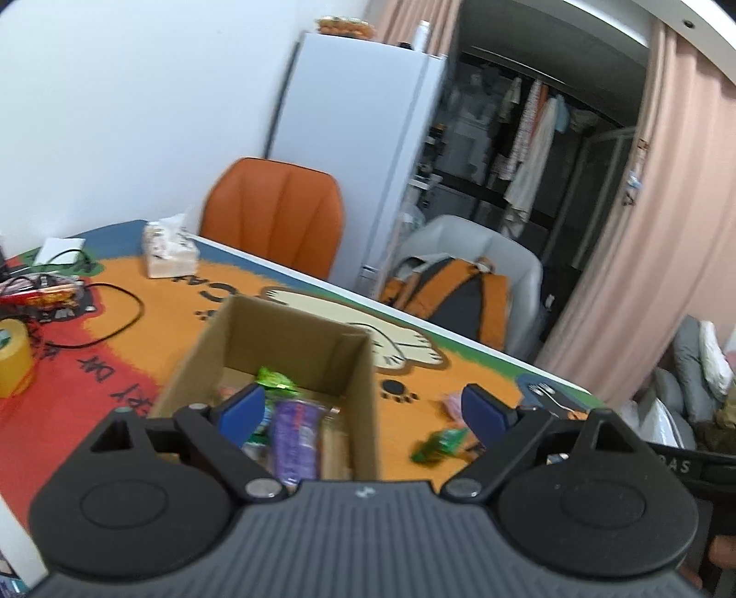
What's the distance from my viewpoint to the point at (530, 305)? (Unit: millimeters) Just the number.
896
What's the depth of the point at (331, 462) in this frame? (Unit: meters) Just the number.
0.26
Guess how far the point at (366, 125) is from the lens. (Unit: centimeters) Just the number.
108
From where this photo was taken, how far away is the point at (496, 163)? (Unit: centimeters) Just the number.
248
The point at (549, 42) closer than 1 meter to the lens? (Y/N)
N.
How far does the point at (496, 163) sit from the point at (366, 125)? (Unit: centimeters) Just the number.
184
